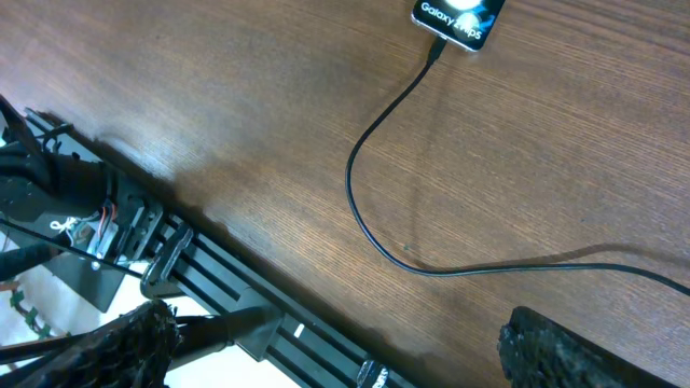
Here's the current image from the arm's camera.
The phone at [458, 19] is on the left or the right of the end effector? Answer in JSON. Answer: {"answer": "right"}
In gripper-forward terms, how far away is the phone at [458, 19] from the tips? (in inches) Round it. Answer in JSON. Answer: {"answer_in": 11}
